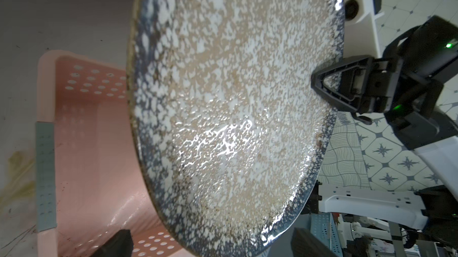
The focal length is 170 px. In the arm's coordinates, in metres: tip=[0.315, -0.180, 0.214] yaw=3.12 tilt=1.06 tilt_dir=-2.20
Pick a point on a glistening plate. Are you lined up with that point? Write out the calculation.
Glistening plate: pixel (230, 111)
Spot straight below the gripper: (190, 235)
Offset right in the picture ≈ 0.014 m
Offset up in the picture ≈ 0.077 m
Picture right, in the arm's axes = (cos(yaw), sin(yaw)) = (cos(3.12), sin(3.12)) = (-1.000, 0.022)
Picture up, in the arm's axes = (-sin(yaw), cos(yaw)) = (-0.022, -1.000)
Move = offset right × picture right + offset up × picture up = 0.014 × (-1.000, 0.022) + 0.077 × (-0.022, -1.000) = (-0.016, -0.077) m
Goal = tip + move = (0.315, -0.180) + (-0.016, -0.077) = (0.299, -0.257) m
Length of the move = √((-0.016)² + (-0.077)²) = 0.079 m
Lined up (within 0.02 m)? 0.079 ≥ 0.02, so no
